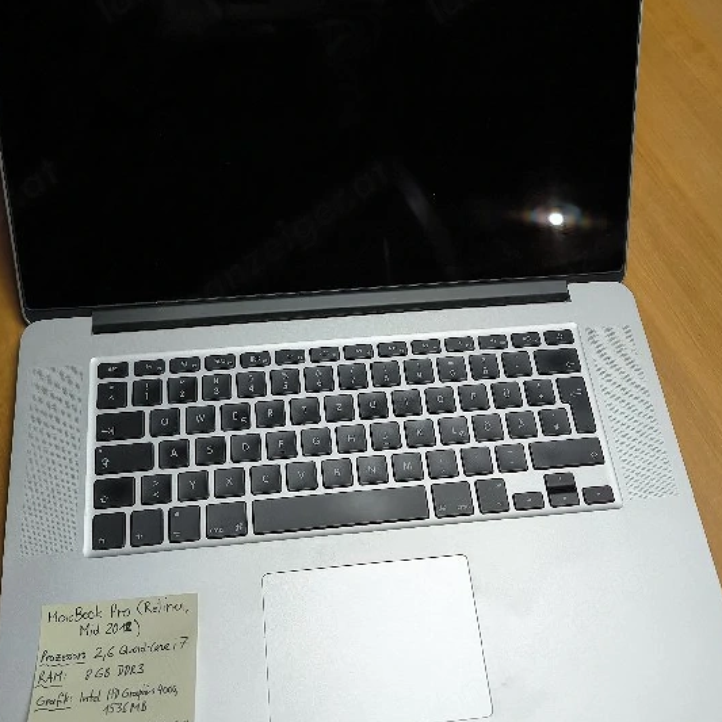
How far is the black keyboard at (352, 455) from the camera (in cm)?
51.5
